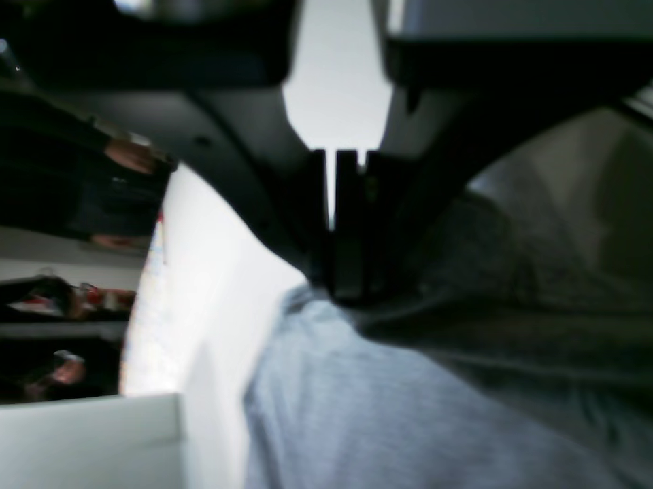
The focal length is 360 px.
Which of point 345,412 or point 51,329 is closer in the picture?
point 345,412

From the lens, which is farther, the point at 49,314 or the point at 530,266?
the point at 49,314

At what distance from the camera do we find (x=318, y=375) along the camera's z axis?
34.9 cm

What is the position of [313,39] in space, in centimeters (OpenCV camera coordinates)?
(-1.5, -25.0, 45.1)

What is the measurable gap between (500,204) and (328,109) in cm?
25.5

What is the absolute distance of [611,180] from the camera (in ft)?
0.541

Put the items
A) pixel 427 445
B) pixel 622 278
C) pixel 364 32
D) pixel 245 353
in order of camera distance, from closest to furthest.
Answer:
pixel 622 278 < pixel 427 445 < pixel 364 32 < pixel 245 353

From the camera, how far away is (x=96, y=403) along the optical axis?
2.239 ft

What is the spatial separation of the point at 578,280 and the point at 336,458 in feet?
0.801

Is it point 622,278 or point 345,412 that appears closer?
point 622,278

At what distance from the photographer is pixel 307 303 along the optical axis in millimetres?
383

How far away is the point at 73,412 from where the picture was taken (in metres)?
0.655

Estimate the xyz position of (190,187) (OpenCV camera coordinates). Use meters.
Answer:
(-0.329, -0.139, 0.897)

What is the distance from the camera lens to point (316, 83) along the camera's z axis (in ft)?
1.412

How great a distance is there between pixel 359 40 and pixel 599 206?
0.287m

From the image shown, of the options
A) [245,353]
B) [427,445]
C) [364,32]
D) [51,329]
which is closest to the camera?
[427,445]

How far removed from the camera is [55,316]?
1672 mm

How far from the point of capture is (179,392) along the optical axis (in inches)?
30.13

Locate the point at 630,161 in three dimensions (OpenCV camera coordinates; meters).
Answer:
(0.133, -0.036, 0.160)

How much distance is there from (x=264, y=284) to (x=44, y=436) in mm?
471

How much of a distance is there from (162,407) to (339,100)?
657 mm

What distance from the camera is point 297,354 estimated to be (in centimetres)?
38.3

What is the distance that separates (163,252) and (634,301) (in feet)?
3.590
